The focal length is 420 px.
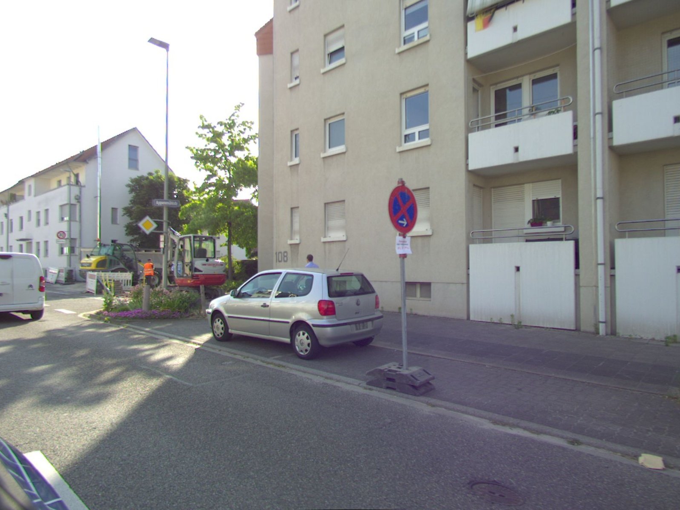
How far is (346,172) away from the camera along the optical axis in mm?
13361

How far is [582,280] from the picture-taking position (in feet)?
28.3

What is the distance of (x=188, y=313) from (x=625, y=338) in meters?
10.5

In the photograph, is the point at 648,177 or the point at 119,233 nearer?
the point at 648,177

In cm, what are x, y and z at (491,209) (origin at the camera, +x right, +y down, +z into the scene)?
(411, -120, 1134)

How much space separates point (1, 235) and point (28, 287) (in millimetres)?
48838

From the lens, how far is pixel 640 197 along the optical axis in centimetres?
895

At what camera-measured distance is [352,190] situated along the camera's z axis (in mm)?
13154

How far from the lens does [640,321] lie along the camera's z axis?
7.91m

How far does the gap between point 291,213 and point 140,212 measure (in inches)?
969

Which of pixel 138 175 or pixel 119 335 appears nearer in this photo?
pixel 119 335

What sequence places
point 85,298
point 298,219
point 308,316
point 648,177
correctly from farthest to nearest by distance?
1. point 85,298
2. point 298,219
3. point 648,177
4. point 308,316

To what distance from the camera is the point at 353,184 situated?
1313 cm

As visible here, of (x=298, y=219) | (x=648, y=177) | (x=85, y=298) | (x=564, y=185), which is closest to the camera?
(x=648, y=177)

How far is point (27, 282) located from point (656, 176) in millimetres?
14921

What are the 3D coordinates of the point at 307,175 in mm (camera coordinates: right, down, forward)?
(-1101, -2666, 14640)

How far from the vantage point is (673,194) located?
340 inches

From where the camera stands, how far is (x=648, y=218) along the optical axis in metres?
8.84

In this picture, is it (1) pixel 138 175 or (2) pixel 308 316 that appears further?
(1) pixel 138 175

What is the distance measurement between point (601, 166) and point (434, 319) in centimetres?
515

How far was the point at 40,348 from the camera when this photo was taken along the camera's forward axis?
8.24m

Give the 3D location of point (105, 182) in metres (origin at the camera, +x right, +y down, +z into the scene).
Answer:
(-20.22, -6.13, 37.42)

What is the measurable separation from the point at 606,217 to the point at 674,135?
1.79 meters
